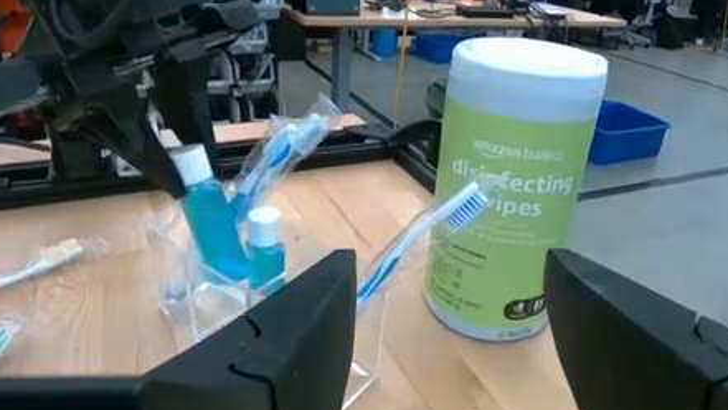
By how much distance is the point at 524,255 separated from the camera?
371 mm

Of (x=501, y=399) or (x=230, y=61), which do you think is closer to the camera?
(x=501, y=399)

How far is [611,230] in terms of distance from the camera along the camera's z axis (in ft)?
7.419

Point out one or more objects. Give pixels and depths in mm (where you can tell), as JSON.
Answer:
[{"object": "small clear cup", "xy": [203, 301]}, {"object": "green wipes canister", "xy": [509, 192], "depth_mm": 348}]

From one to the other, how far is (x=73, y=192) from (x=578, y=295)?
1.946ft

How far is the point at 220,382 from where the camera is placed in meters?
0.059

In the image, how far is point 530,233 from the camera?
1.186ft

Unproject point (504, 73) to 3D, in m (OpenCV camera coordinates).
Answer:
(0.087, -0.081, 0.319)

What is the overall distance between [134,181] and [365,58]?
405.6 centimetres

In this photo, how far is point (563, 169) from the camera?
341mm

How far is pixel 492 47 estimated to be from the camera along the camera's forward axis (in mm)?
362

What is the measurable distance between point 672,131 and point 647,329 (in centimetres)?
401.4

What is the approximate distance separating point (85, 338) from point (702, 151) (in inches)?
142.53

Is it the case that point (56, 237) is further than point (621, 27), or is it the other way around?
point (621, 27)

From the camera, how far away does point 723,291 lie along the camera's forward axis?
6.258ft

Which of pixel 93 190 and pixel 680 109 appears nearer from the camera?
pixel 93 190

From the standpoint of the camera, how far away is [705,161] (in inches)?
119.02

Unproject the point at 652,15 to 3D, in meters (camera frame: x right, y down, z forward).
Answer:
(3.151, -2.057, 5.486)
